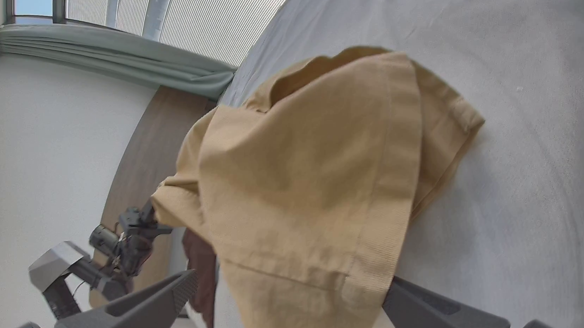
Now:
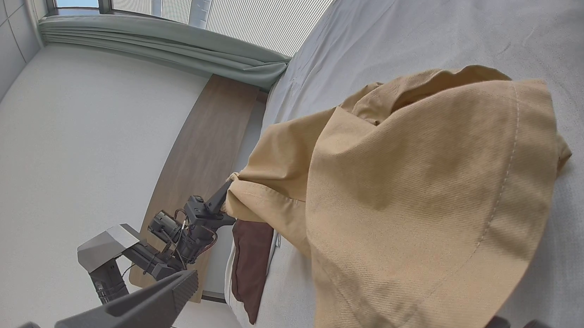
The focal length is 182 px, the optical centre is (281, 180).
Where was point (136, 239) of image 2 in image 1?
[80, 255]
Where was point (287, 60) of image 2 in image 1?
[234, 70]
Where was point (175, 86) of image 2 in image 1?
[123, 98]
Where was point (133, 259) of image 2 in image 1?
[80, 275]
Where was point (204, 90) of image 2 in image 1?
[151, 102]
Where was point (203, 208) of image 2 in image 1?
[137, 218]
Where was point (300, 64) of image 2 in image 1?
[245, 73]
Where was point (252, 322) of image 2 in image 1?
out of view
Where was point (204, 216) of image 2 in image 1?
[137, 225]
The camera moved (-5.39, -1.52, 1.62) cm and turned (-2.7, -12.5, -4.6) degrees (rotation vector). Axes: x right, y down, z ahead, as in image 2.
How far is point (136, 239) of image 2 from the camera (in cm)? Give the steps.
In image 1: (80, 255)
Lens distortion: too large to triangulate
Estimated depth ≈ 31.8 cm
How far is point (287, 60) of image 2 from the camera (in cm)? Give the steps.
In image 1: (234, 70)
Lens distortion: too large to triangulate
Estimated depth ≈ 112.2 cm
